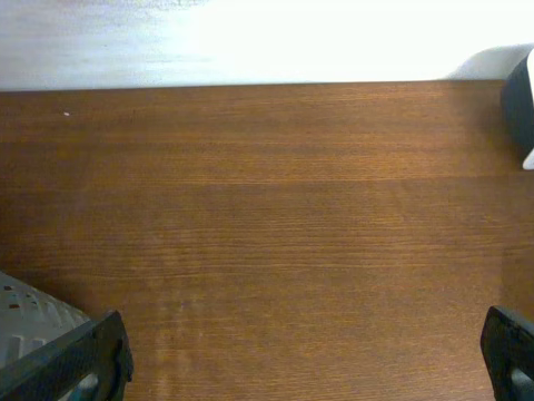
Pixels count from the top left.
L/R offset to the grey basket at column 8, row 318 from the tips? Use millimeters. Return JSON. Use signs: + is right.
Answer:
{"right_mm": -181}
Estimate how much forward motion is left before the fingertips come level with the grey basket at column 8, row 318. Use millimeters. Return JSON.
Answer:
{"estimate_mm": 93}
